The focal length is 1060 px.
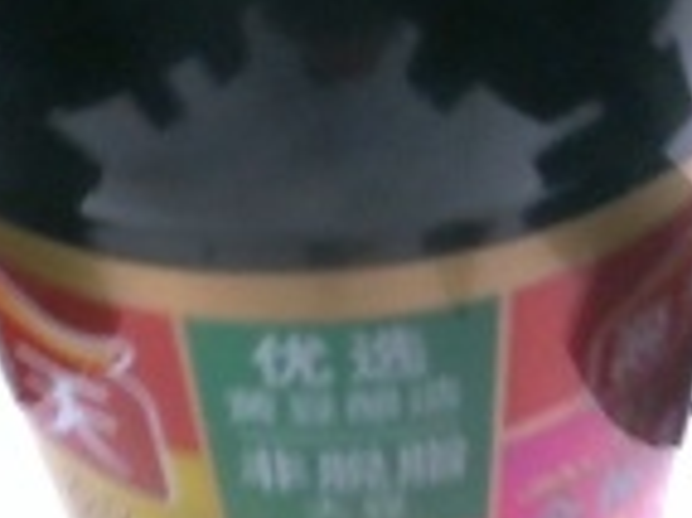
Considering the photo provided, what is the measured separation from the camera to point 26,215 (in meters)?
0.053

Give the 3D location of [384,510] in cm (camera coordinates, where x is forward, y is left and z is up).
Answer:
(7.2, -0.2, -1.7)

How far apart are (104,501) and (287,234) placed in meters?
0.026

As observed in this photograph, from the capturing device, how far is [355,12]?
5.3 cm

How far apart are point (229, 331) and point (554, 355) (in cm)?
1.8

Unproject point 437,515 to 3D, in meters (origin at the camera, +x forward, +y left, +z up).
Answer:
(0.074, -0.006, -0.018)

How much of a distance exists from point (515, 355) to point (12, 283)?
0.091ft

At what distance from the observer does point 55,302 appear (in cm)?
5.6

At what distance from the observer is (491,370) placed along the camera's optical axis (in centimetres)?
5.7

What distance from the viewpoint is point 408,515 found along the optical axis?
0.074 m

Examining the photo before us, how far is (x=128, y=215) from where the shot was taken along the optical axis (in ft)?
0.166

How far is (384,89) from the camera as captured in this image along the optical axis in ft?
0.156

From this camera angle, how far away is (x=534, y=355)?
58mm

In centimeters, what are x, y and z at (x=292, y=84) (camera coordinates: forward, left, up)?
(4.7, 0.2, 0.8)

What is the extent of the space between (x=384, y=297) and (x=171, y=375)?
0.012 metres

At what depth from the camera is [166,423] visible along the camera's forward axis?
58mm
